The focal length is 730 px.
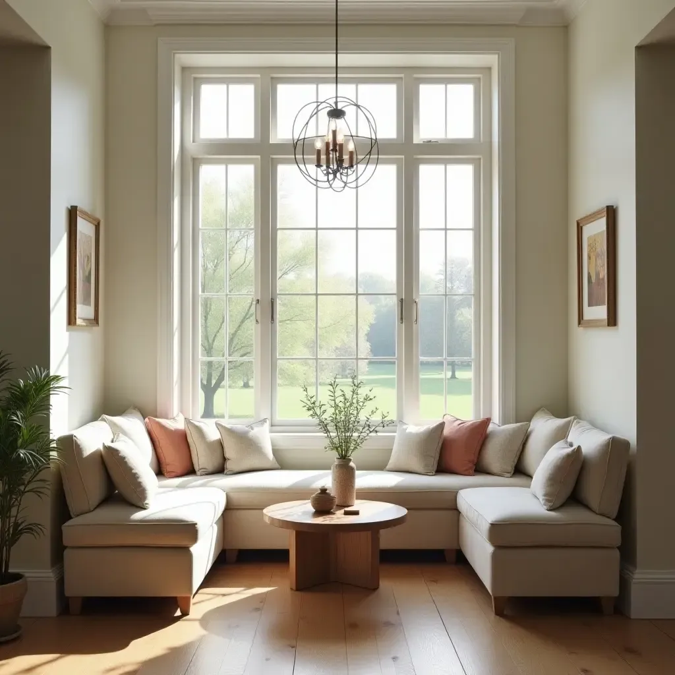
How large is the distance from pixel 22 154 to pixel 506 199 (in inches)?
124

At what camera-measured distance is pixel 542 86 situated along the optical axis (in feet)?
17.0

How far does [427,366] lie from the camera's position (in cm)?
541

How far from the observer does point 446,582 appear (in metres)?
4.34

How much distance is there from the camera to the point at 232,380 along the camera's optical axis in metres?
5.40

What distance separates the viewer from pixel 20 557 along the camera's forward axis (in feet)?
12.9

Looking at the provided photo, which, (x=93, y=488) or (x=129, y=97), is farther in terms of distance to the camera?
(x=129, y=97)

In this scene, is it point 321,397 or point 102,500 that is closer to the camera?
point 102,500

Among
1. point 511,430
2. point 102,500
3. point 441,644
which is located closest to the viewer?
point 441,644

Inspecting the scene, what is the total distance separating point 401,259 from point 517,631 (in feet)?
8.99

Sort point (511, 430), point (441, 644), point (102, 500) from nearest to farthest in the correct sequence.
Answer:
point (441, 644), point (102, 500), point (511, 430)

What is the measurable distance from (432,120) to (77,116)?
8.25ft

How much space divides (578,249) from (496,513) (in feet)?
6.41

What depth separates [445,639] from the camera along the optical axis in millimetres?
3455

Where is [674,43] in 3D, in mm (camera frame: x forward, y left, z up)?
(3875, -1789, 1565)

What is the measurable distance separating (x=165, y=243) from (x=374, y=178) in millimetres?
1611

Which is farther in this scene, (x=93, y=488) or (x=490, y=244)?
(x=490, y=244)

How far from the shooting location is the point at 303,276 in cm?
541

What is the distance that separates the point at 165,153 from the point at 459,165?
2141 millimetres

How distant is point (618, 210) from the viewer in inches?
166

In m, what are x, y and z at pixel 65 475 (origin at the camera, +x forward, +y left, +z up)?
(3.88, 1.45, -0.74)

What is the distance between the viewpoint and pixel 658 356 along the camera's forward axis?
390 centimetres

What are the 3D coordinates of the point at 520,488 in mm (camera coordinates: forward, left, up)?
(4566, -1146, -944)
